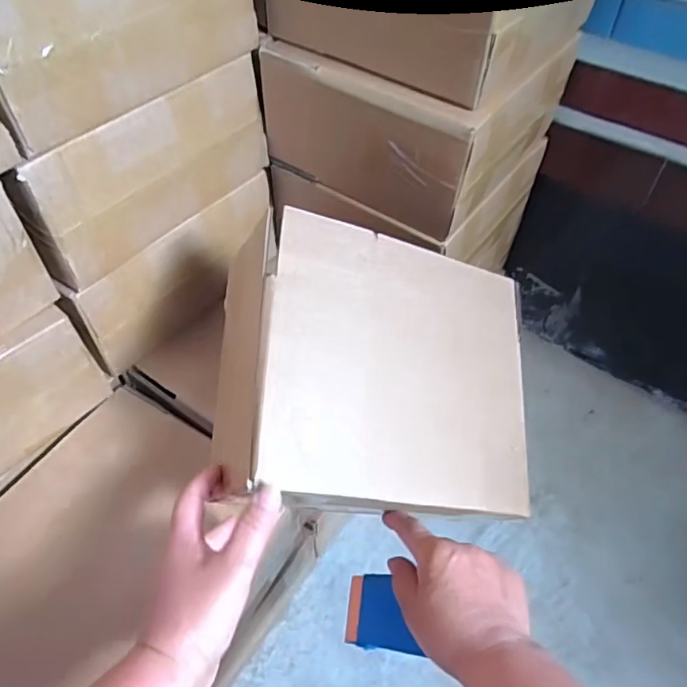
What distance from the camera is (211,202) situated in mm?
586

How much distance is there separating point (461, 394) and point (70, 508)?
0.368 meters

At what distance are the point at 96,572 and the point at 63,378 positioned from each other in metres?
0.177

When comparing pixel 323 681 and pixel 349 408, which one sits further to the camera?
pixel 323 681

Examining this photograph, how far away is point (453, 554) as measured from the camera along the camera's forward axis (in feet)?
1.288

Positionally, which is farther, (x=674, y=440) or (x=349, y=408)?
(x=674, y=440)

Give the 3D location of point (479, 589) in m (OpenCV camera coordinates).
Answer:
(0.094, 0.170, 0.380)

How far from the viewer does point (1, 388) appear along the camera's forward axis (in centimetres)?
47.3

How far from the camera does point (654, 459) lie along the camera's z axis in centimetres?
83.1

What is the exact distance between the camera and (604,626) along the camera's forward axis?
681 mm

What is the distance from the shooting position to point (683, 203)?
3.005ft

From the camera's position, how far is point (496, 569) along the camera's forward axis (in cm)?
39.7

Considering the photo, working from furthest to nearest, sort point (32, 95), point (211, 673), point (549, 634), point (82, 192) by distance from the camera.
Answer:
point (549, 634), point (82, 192), point (32, 95), point (211, 673)

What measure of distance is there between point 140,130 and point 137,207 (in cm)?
6.9

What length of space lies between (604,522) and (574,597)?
116mm

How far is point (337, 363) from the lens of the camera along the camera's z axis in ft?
1.445

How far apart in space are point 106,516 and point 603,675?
594mm

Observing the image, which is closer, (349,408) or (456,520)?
(349,408)

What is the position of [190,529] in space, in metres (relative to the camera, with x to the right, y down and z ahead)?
(-0.107, 0.129, 0.383)

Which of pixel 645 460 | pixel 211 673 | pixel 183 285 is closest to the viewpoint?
pixel 211 673

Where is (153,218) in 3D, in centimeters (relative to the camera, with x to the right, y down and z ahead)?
(-18.4, -12.1, 53.3)

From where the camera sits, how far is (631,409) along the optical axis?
0.879 metres

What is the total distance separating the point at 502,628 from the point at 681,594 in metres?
0.493
